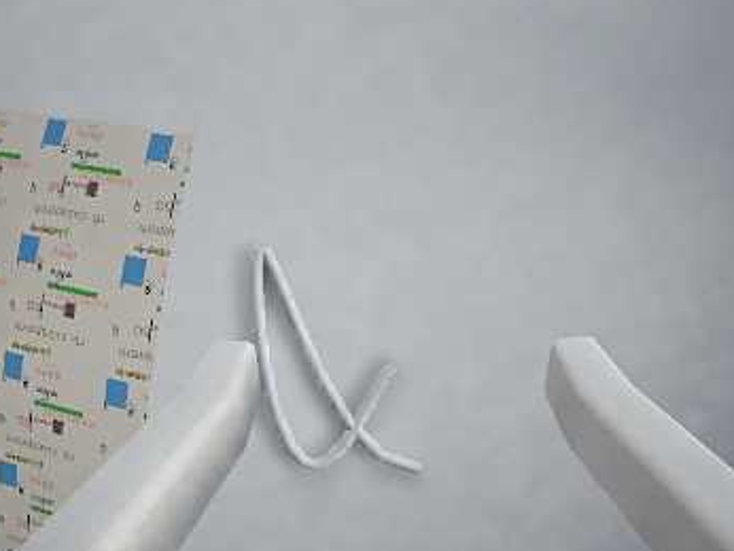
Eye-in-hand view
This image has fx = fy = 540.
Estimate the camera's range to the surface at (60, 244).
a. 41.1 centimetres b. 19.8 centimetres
b.
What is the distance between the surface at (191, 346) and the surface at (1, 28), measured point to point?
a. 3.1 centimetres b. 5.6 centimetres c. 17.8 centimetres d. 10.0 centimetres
c.
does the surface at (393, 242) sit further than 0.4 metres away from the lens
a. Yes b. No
b.
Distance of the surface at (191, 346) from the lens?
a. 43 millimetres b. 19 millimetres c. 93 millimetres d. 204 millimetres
d.
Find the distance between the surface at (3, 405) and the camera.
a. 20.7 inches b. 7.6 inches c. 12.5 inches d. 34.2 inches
b.
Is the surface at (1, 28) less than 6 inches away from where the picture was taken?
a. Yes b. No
b.
